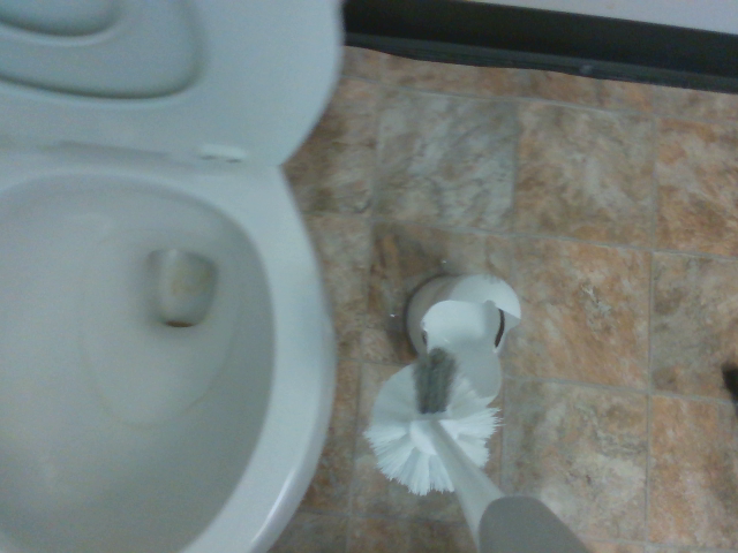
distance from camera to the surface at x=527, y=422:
0.947 m.
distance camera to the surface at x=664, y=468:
0.958 m.
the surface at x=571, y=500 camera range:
0.945 m.
